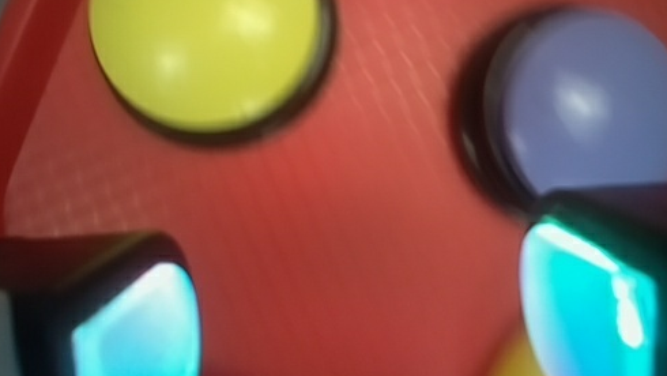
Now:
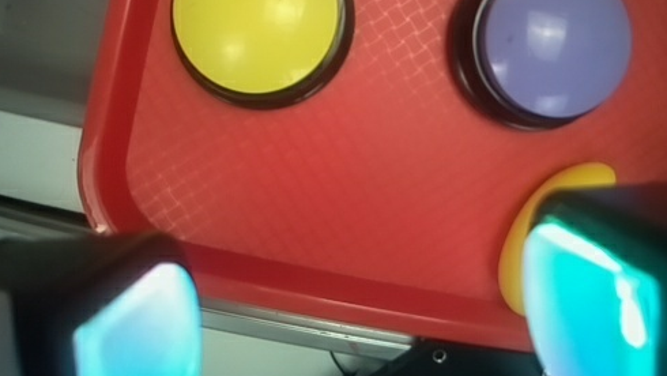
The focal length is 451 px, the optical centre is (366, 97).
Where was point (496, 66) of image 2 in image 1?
[514, 136]
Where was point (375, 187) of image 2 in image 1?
[331, 270]
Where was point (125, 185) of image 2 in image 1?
[2, 219]
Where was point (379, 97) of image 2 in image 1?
[354, 152]
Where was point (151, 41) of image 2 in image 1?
[71, 31]
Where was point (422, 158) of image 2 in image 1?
[399, 240]
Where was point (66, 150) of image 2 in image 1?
out of view
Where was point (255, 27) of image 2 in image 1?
[197, 36]
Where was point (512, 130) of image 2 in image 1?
[518, 217]
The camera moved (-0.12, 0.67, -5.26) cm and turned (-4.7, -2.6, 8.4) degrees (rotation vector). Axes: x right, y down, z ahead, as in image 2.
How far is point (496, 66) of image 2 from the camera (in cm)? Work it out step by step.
In image 1: (514, 136)
Lens distortion: small
Without the rotation = (514, 136) rotated by (4.7, 2.6, -8.4) degrees = (538, 76)
Shift in x = 538 − 496 = 42 px
Pixels from centre = 538 − 366 = 172 px
Depth = (focal length × move right − pixels from centre × move ahead) / shift = (451 × (-0.12) − 172 × (-5.26)) / 42 = (-54.12 − (-904.72)) / 42 = 850.6 / 42 = 20.3 cm
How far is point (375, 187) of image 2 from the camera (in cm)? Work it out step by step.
In image 1: (331, 270)
Lens distortion: small
Without the rotation = (331, 270) rotated by (4.7, 2.6, -8.4) degrees = (374, 230)
Shift in y = 230 − 187 = 43 px
Pixels from centre = 230 − 97 = 133 px
Depth = (focal length × move down − pixels from centre × move ahead) / shift = (451 × 0.67 − 133 × (-5.26)) / 43 = (302.17 − (-699.58)) / 43 = 1001.75 / 43 = 23.3 cm
